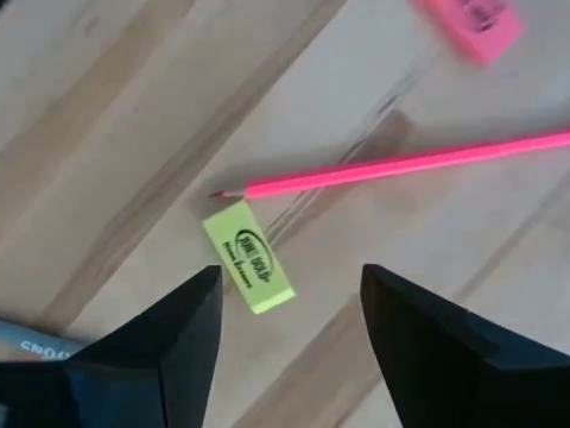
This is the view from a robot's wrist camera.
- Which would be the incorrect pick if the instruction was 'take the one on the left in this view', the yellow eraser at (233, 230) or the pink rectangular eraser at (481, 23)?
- The pink rectangular eraser.
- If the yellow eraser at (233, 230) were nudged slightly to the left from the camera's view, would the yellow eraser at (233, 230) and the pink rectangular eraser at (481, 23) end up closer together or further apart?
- Further apart.
